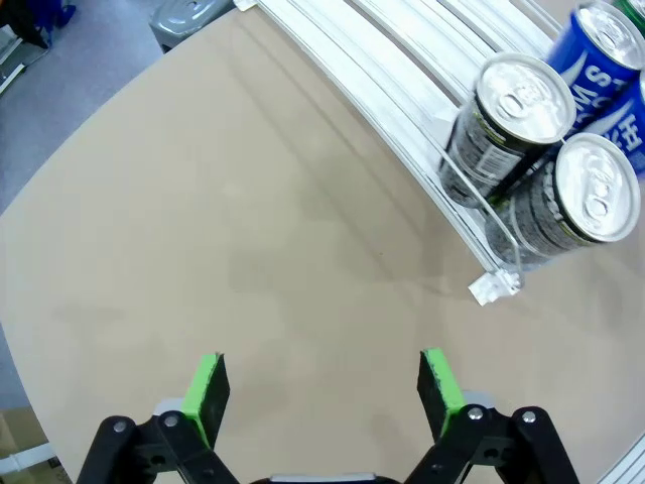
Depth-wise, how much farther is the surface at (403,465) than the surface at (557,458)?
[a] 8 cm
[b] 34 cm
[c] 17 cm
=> c
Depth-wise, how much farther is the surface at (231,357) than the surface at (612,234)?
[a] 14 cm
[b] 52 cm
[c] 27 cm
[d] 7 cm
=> a
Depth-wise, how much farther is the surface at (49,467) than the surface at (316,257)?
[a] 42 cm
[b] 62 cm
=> b
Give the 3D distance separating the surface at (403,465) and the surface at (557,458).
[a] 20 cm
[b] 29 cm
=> a
